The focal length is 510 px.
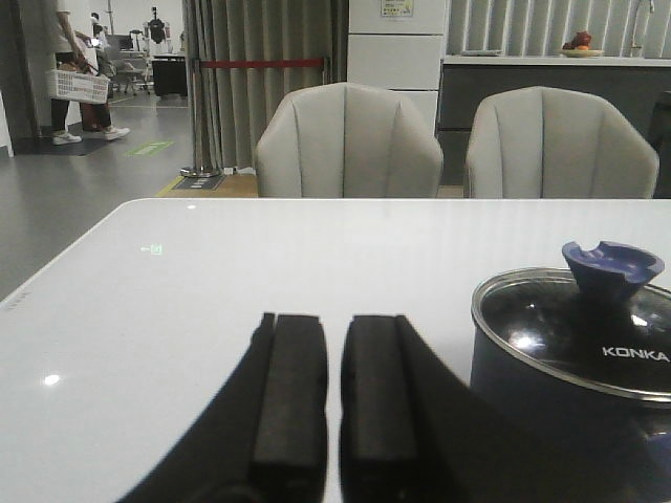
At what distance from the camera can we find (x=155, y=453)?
0.36 m

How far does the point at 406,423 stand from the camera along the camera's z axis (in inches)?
3.37

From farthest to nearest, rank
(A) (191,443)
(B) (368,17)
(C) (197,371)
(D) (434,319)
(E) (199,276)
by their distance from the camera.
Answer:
(B) (368,17)
(E) (199,276)
(D) (434,319)
(C) (197,371)
(A) (191,443)

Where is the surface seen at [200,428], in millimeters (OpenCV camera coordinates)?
(-20, 30, 78)

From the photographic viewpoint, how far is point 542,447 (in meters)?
0.07

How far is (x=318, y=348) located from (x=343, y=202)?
0.82 m

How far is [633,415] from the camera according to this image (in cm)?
28.0

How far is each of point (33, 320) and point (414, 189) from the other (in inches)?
38.43

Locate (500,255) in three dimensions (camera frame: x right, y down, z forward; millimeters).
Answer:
(223, 37, 700)

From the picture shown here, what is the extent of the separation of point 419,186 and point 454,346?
0.87 meters

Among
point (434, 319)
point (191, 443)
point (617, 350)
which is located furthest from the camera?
point (434, 319)

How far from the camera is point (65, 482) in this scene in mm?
331

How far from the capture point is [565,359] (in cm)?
30.7

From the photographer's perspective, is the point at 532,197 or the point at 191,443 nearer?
the point at 191,443

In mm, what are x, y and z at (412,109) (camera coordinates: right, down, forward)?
(202, -315, 1366)

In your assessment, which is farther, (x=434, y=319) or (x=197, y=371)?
(x=434, y=319)

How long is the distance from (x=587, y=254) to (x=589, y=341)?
0.06 meters

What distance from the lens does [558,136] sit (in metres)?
1.38

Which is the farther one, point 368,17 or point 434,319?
point 368,17

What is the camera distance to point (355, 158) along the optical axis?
140.1cm

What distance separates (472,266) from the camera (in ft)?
2.17

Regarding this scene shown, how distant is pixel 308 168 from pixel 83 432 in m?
1.05

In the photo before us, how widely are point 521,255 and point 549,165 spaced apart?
78.4 cm
